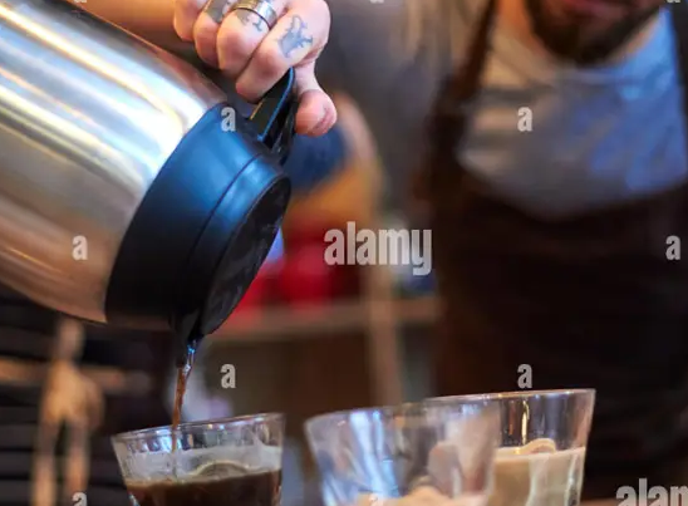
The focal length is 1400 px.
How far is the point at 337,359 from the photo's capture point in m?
2.92

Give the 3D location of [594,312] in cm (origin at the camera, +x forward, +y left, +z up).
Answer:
(170, -31, -7)

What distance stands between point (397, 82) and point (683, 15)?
35 cm

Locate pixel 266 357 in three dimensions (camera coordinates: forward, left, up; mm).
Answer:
(2970, 164, -222)

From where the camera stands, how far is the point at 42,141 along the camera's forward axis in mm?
837

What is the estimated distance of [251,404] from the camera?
295 centimetres

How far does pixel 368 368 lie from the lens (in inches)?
113

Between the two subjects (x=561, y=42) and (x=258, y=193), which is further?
(x=561, y=42)

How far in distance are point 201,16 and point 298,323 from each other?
75.2 inches

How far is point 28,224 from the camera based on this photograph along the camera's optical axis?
2.75ft

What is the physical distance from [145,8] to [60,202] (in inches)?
12.0

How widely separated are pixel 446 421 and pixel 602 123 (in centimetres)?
96

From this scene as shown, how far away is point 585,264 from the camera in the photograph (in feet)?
5.51

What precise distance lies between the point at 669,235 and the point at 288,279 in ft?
4.23

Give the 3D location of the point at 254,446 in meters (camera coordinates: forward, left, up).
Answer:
(0.86, 0.05, -0.12)

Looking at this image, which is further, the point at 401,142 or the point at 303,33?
the point at 401,142

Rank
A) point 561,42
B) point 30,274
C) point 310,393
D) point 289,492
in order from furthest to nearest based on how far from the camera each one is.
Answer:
point 310,393, point 289,492, point 561,42, point 30,274

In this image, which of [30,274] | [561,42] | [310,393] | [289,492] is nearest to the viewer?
[30,274]

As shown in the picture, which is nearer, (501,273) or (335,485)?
(335,485)

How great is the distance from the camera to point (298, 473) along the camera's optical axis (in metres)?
2.63

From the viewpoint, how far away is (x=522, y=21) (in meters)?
1.63

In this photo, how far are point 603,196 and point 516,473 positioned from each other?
2.76ft

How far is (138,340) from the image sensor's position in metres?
2.12
